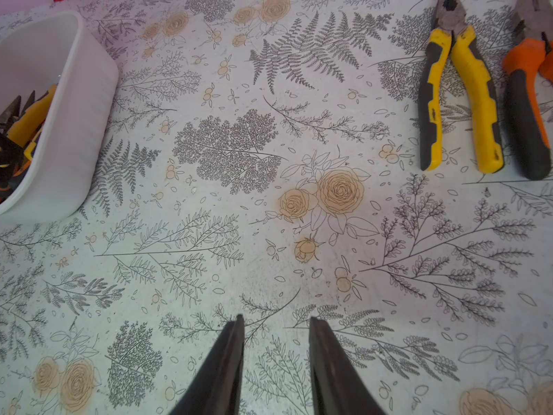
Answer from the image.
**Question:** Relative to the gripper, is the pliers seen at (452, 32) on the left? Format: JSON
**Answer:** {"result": false}

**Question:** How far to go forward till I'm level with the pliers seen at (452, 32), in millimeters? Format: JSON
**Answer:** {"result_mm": 183}

